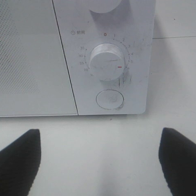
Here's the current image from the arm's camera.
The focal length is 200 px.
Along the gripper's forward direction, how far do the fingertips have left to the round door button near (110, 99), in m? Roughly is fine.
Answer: 0.14 m
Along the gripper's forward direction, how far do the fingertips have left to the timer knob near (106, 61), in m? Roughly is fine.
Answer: 0.10 m
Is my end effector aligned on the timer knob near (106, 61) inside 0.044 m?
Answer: yes
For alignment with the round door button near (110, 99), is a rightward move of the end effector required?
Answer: yes
